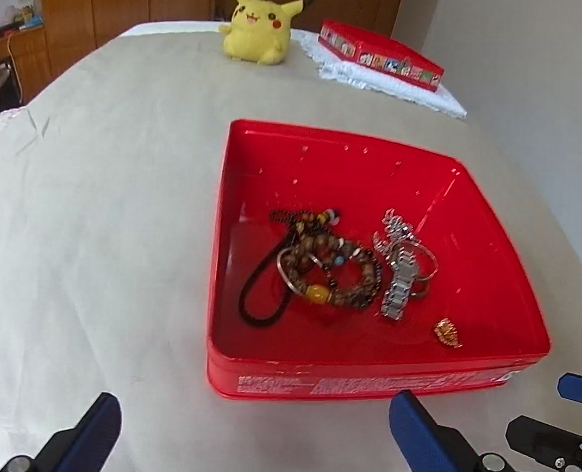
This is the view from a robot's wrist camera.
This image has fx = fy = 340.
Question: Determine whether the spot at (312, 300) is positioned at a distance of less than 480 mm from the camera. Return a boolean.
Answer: True

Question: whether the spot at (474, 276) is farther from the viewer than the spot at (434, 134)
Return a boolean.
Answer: False

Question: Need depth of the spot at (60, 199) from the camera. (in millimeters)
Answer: 278 mm.

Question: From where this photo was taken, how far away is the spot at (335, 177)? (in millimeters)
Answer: 352 mm.

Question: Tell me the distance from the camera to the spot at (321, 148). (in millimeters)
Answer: 326 mm.

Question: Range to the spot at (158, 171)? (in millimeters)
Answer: 326 mm.

